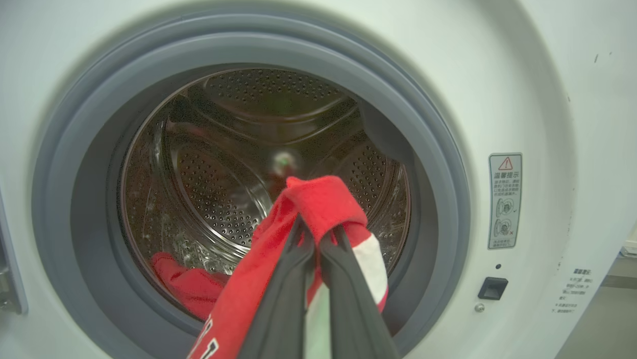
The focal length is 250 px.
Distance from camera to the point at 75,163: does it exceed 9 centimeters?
Yes
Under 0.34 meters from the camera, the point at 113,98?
Yes
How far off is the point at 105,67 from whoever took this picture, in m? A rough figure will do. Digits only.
0.16
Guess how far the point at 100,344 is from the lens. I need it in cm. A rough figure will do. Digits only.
22
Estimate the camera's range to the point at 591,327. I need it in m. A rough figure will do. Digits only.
0.18
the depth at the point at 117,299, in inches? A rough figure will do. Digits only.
9
